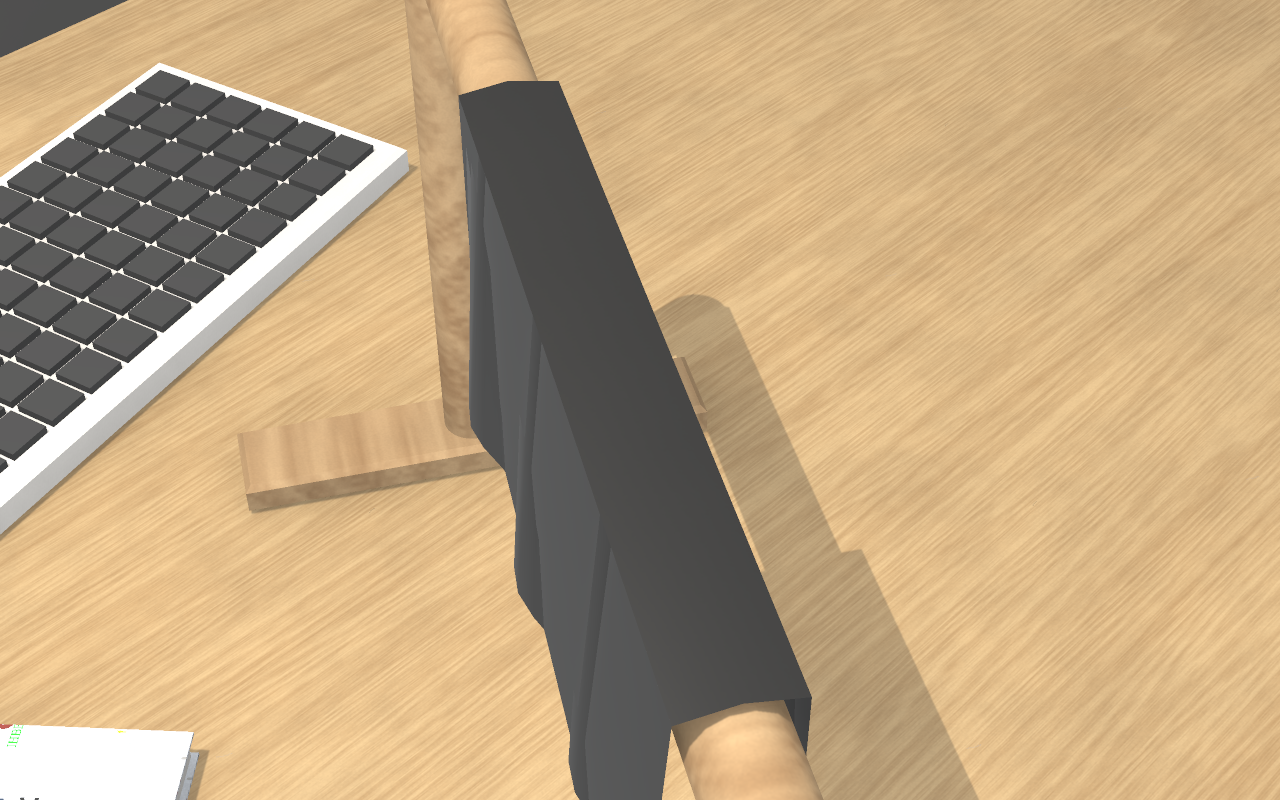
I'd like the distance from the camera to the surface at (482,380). 46.1 cm
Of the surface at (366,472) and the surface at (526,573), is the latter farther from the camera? no
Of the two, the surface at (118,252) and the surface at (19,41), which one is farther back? the surface at (19,41)
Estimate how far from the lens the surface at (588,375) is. 37.0 cm
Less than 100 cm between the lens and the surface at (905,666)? yes
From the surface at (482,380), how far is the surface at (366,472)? 19.2 cm
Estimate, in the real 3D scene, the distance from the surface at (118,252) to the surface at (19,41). 45.5 cm
